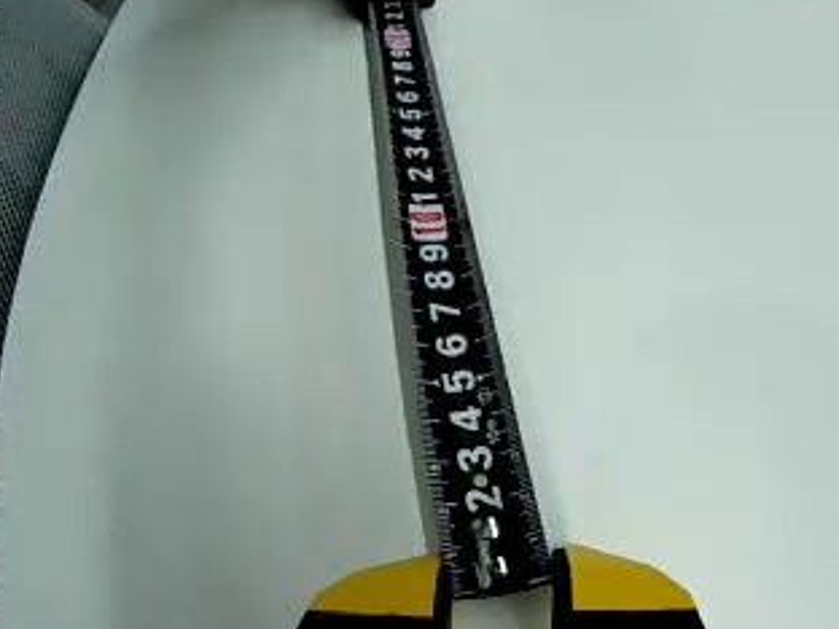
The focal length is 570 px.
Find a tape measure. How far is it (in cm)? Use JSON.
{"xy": [493, 549], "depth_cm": 11.4}
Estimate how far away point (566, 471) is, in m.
0.136
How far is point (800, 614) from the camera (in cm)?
11.1
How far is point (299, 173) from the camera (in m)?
0.192
